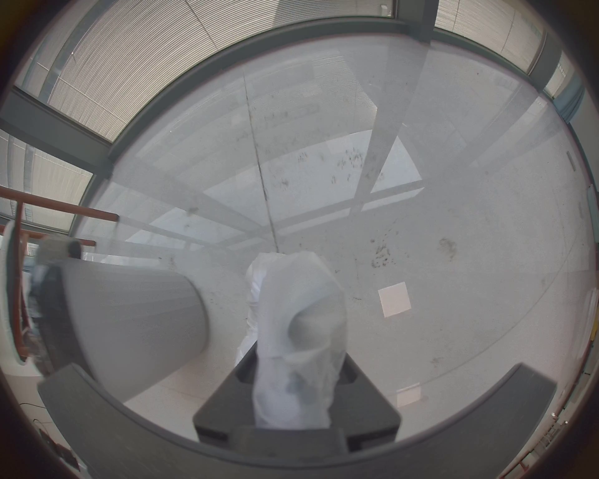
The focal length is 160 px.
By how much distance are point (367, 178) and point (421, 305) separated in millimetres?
203

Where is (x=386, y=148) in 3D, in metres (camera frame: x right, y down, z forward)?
(0.143, -0.149, 0.222)

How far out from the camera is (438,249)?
7.48 inches

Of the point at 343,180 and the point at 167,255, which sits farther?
the point at 167,255

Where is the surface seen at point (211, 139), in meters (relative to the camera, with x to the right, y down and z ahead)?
(-0.197, -0.231, 0.309)

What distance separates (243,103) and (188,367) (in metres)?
0.62

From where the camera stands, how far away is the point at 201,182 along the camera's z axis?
0.974 feet

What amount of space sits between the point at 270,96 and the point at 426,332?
534 mm

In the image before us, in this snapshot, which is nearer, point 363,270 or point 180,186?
point 363,270

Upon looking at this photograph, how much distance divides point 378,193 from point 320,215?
3.65 inches

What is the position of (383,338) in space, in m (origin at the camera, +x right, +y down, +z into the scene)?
(0.124, 0.141, 0.195)

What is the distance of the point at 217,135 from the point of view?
305 mm

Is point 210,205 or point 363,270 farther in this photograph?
point 210,205

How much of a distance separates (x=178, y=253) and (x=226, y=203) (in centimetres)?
15.2

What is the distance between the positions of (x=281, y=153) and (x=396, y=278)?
267 millimetres

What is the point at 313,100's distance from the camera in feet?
0.86

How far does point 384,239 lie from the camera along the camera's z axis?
0.693 ft

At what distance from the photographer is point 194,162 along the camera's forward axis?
1.023 feet

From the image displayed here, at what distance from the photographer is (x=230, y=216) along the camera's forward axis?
0.27 m

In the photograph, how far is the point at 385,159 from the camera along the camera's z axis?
22.0 centimetres

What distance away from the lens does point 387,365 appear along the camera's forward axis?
18.7 cm
